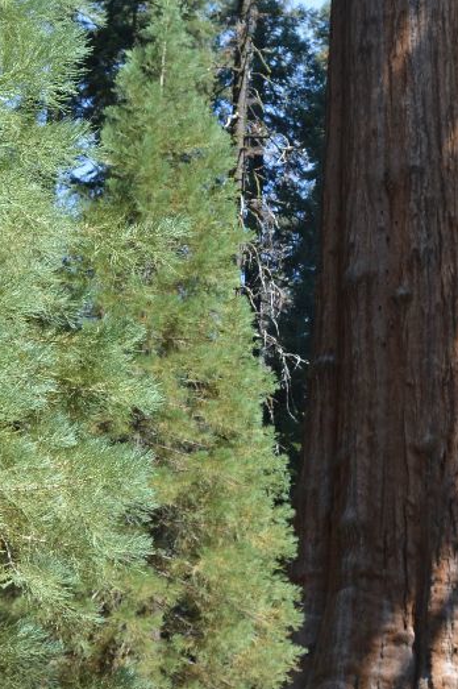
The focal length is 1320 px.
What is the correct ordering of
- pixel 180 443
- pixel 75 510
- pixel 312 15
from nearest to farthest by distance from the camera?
pixel 75 510
pixel 180 443
pixel 312 15

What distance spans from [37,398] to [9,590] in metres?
2.89

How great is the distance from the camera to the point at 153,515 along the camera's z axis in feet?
40.0

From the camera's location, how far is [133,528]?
10.2 meters

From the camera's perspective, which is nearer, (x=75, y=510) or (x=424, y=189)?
(x=75, y=510)

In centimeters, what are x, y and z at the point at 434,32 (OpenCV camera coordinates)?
(230, -349, 1452)

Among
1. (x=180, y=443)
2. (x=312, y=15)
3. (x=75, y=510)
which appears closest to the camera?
(x=75, y=510)

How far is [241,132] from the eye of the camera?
80.0 ft

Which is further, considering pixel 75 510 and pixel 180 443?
pixel 180 443

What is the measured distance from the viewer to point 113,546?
6.73 metres

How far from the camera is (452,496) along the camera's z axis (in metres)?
13.4

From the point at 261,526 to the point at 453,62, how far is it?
18.7 ft

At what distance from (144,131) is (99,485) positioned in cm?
637

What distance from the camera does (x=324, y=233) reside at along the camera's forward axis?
15.4m

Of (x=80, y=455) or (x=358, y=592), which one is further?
(x=358, y=592)

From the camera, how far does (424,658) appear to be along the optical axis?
12995mm

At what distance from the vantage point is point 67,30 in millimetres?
6513

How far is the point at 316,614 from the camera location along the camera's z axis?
14.2 meters

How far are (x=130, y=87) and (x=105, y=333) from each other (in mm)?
5242

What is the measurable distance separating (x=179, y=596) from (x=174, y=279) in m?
2.86

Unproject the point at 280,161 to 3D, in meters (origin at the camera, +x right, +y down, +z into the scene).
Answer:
(1.06, -3.73, 26.76)

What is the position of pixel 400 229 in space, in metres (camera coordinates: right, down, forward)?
(1.88, -1.25, 14.33)

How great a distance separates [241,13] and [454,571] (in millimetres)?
15682
